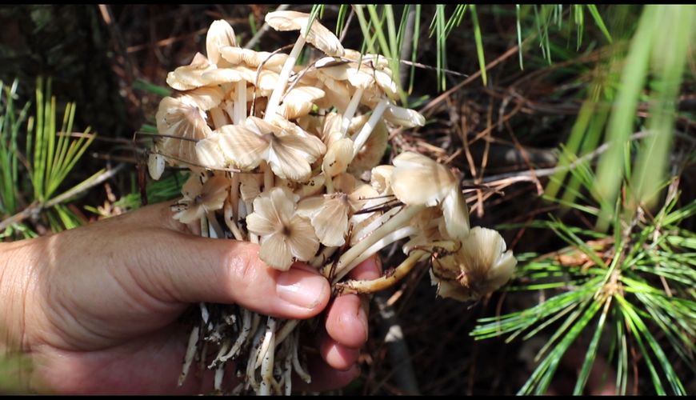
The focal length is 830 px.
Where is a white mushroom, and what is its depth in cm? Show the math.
Pixel: (305, 36)
Opposite edges: (268, 117), (310, 15)
Span in the image = sqrt((310 - 268)**2 + (117 - 15)**2) = 110 px
True span ~ 3.9 cm
Depth = focal length * true span / span in the image = 830 * 3.9 / 110 = 29.4 cm
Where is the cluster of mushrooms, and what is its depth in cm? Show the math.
Pixel: (308, 187)
Opposite edges: (209, 30), (378, 290)
Span in the image = sqrt((378 - 209)**2 + (290 - 30)**2) = 310 px
True span ~ 11.2 cm
Depth = focal length * true span / span in the image = 830 * 11.2 / 310 = 30.0 cm
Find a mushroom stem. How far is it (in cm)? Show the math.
Pixel: (372, 240)
Opposite edges: (325, 275), (424, 206)
Span in the image = sqrt((424 - 325)**2 + (275 - 206)**2) = 121 px
True span ~ 4.3 cm
Depth = focal length * true span / span in the image = 830 * 4.3 / 121 = 29.5 cm
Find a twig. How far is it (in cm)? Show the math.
Pixel: (554, 170)
Opposite edges: (464, 182), (650, 134)
Span in the image = sqrt((650 - 464)**2 + (182 - 134)**2) = 192 px
True span ~ 8.8 cm
Depth = focal length * true span / span in the image = 830 * 8.8 / 192 = 38.0 cm
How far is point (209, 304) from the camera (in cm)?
32.2
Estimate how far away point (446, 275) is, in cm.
29.8
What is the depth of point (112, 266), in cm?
32.0
